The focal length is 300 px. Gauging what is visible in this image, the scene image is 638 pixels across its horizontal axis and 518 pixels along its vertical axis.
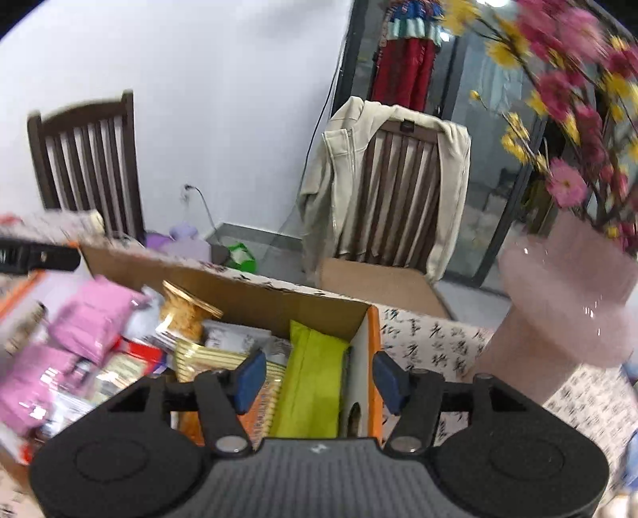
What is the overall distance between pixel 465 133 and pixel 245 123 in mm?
1074

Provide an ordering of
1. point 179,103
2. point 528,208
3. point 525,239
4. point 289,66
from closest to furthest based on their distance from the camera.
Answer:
point 525,239, point 179,103, point 289,66, point 528,208

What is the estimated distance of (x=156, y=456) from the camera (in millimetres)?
46

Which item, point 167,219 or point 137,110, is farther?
point 167,219

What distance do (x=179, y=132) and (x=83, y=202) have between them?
58.6 cm

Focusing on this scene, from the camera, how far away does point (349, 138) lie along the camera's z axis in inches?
30.89

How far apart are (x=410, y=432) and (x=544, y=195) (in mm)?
3678

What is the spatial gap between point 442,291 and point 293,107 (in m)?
1.320

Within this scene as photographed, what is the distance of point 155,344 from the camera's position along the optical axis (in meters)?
0.205

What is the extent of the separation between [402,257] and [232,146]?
106.0 cm

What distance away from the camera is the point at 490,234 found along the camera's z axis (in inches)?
66.45

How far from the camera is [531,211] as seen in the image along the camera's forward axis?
2.684 m

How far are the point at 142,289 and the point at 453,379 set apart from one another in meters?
0.322

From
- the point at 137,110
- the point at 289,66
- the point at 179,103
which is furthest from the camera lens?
the point at 289,66

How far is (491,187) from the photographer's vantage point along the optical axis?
1.678 metres

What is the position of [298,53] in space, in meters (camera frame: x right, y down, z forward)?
(-0.108, -1.156, 1.123)

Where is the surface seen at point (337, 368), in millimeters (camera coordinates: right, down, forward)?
(13, 62, 222)

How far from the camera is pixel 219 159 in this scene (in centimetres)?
143.1

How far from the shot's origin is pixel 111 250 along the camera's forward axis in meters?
0.242

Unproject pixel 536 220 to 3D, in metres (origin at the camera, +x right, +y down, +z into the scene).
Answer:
(2.463, -0.762, 2.660)

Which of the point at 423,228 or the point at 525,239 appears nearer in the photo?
the point at 525,239

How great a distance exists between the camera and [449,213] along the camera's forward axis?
90.1cm
